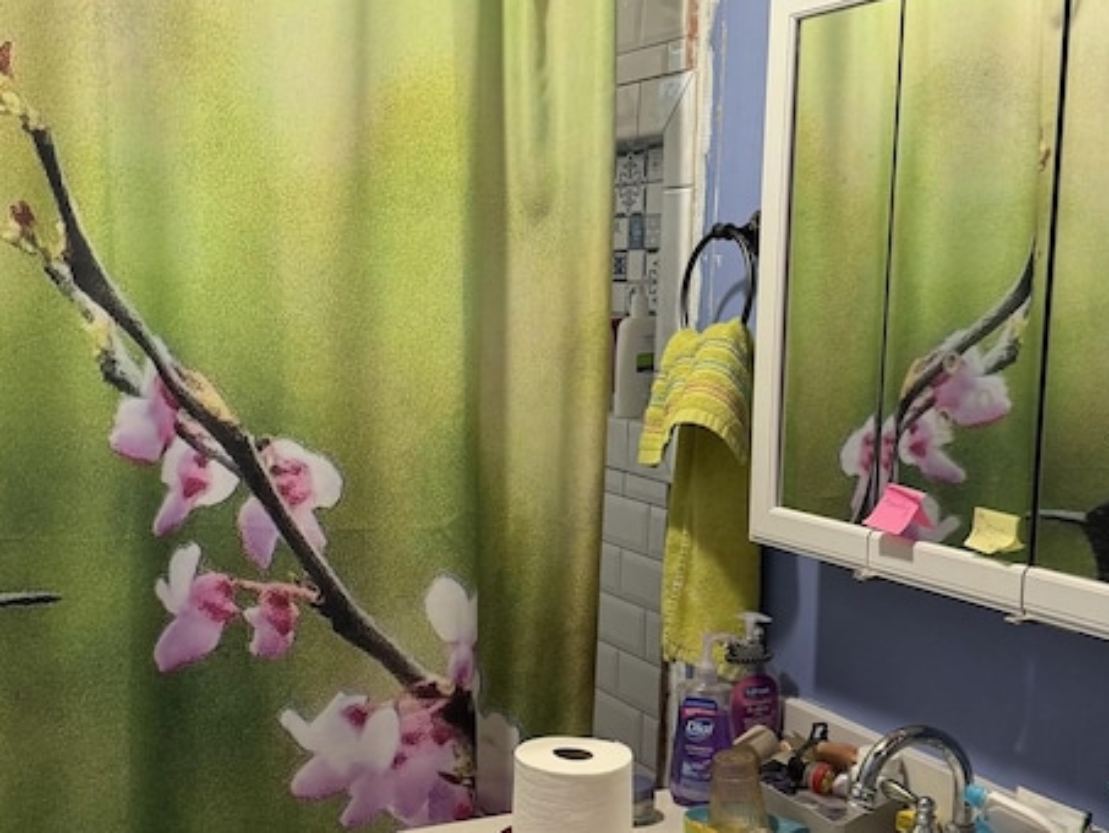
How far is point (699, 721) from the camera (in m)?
1.717
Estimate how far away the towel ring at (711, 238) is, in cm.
183.6
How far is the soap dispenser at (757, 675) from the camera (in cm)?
176.0
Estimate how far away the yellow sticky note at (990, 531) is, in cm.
141.9
